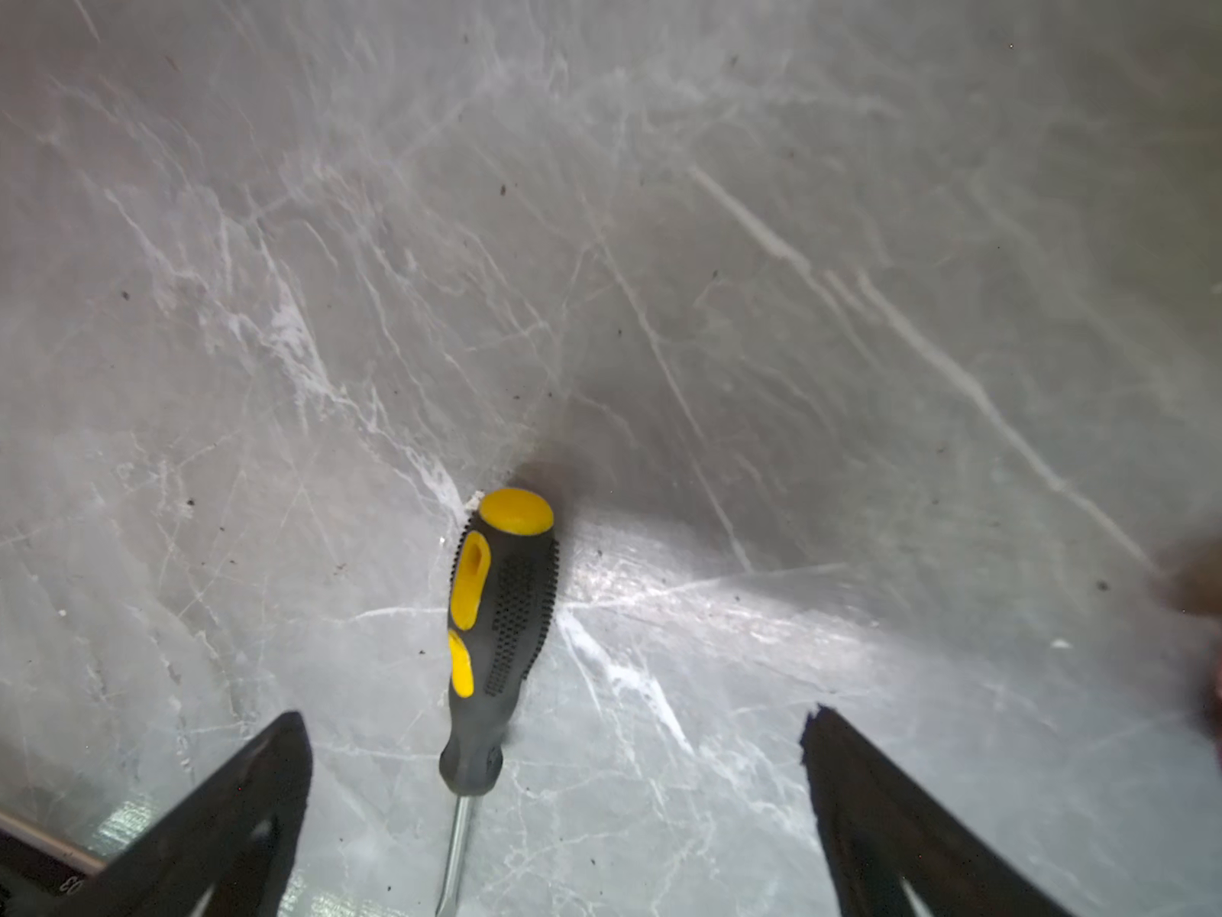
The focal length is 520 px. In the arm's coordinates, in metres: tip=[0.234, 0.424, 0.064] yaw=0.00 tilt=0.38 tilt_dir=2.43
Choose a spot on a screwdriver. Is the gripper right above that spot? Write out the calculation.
Screwdriver: at (505, 571)
Spot straight below the gripper: (601, 607)
Error right in the picture ~ -0.017 m
Error up in the picture ~ 0.019 m
Picture right, in the arm's axes = (cos(yaw), sin(yaw)) = (cos(0.00), sin(0.00)) = (1.000, 0.000)
Picture up, in the arm's axes = (-sin(yaw), cos(yaw)) = (0.000, 1.000)
Move = error right * picture right + error up * picture up = -0.017 * (1.000, 0.000) + 0.019 * (0.000, 1.000) = (-0.017, 0.019) m
Goal = tip + move = (0.234, 0.424) + (-0.017, 0.019) = (0.217, 0.443) m
Length of the move = sqrt((-0.017)**2 + 0.019**2) = 0.025 m
Lined up (within 0.02 m)? 0.025 >= 0.02, so no
